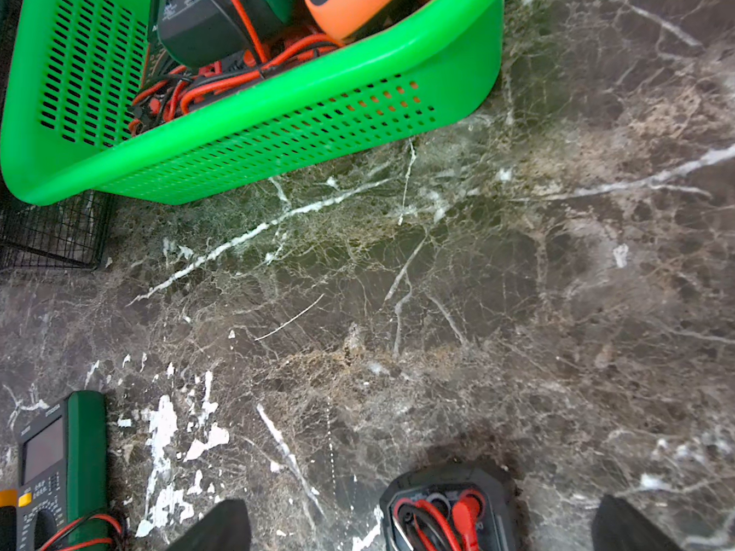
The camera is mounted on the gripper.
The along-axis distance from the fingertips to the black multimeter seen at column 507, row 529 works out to 43 mm.
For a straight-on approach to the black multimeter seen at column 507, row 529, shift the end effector 38 mm to the right and 66 mm down.
